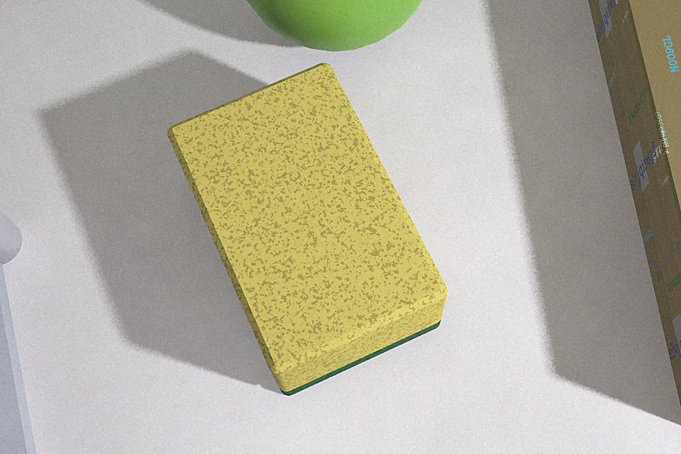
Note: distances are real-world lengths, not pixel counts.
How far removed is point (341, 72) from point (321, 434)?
127 millimetres

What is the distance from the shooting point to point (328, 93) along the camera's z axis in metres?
0.287

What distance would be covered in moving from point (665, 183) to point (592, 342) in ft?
0.180

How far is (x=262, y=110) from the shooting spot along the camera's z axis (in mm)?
286

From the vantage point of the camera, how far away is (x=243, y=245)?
27.1 centimetres

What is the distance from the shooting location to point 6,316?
0.981ft

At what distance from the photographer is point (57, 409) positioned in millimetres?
293

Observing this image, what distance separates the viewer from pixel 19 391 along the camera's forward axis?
0.952 feet

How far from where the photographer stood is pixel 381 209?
0.273 meters

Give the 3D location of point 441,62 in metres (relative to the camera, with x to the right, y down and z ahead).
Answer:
(0.036, -0.059, 0.332)

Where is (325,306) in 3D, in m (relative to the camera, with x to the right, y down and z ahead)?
(-0.004, 0.023, 0.263)

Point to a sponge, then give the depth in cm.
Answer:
(308, 228), 27.2 cm

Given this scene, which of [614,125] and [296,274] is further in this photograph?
[614,125]

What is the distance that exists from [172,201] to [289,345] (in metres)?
0.083

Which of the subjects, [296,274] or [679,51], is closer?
[296,274]

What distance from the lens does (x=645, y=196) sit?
0.297m

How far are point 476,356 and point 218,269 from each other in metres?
0.088

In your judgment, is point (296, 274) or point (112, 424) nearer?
point (296, 274)
